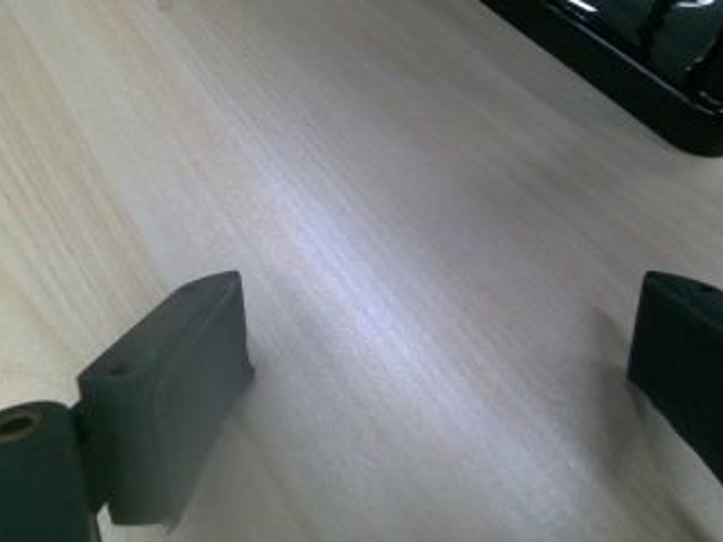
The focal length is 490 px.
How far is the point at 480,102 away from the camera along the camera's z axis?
13.6cm

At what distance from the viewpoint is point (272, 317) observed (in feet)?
0.36

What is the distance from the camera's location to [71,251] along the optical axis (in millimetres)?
122

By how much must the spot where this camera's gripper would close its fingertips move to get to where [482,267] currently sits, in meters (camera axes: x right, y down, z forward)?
(0.011, -0.007, 0.000)

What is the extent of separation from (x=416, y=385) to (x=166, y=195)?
0.08 metres

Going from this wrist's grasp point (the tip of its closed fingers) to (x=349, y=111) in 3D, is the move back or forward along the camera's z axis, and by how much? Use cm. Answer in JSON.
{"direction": "forward", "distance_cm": 2.7}

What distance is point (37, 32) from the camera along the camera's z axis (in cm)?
16.5

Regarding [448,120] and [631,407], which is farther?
[448,120]

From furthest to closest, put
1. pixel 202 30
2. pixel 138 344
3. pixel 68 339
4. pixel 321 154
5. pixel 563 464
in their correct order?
pixel 202 30, pixel 321 154, pixel 68 339, pixel 563 464, pixel 138 344

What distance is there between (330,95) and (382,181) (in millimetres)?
35

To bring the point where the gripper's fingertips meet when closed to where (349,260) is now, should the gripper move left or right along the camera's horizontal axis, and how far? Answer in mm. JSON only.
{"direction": "left", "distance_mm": 19}

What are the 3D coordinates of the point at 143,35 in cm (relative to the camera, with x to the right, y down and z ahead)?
(-7.0, -7.6, 16.2)

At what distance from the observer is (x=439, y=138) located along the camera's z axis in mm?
131

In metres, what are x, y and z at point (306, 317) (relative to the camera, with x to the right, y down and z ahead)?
(-0.012, 0.010, 0.109)

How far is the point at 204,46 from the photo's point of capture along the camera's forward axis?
157mm

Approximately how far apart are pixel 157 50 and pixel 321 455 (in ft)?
0.44

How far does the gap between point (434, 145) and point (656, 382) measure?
0.08 metres

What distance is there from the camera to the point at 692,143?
12.0 centimetres

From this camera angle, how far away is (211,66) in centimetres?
15.2

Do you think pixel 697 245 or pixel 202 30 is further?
pixel 202 30

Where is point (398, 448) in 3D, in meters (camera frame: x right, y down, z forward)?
(0.007, 0.034, 0.095)

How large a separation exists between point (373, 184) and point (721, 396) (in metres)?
0.09

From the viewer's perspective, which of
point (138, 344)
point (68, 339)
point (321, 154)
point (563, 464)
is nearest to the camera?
point (138, 344)

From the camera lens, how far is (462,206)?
120 mm

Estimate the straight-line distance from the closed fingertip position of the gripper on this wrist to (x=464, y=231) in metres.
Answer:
0.02

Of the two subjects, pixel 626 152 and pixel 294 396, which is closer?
pixel 294 396

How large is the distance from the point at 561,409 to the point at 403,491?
1.38 inches
